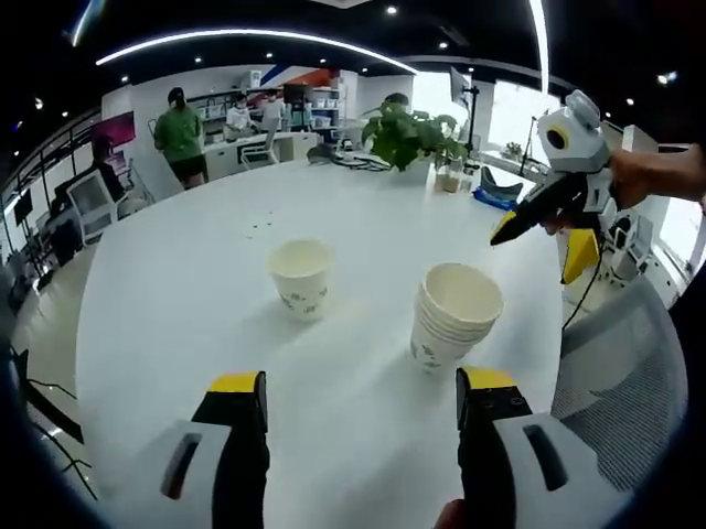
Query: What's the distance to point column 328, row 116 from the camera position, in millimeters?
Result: About 5052 mm.
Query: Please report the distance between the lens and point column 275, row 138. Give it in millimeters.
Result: 2532 mm from the camera.
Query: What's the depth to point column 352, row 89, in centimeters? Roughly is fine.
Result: It's 516 cm away.
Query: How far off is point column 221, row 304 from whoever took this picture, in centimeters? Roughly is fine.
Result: Point column 221, row 304 sits about 29 cm away.
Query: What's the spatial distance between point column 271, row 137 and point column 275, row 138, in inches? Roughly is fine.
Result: 20 in or so.
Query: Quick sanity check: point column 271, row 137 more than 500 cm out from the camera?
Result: No.
